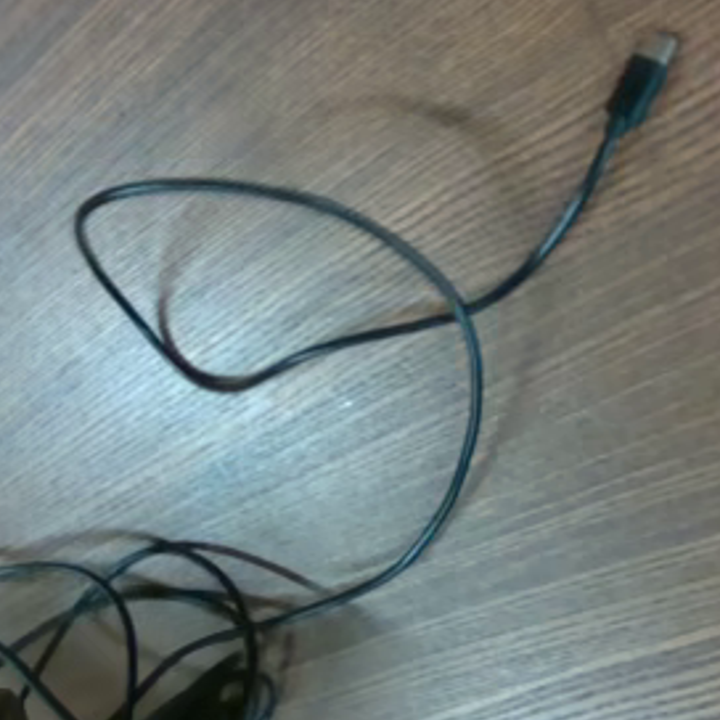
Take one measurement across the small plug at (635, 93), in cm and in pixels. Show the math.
Real span ~ 2.7 cm
Endpoints: (617, 130), (666, 33)
Span in the image = sqrt((666 - 617)**2 + (130 - 33)**2) = 109 px
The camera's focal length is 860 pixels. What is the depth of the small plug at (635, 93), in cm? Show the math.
Depth = focal length * real span / span in the image = 860 * 2.7 / 109 = 21.3 cm
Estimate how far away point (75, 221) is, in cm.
30.9
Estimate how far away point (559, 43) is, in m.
0.23
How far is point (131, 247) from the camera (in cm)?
30.3
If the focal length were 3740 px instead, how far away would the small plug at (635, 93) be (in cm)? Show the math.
Depth = focal length * real span / span in the image = 3740 * 2.7 / 109 = 92.6 cm
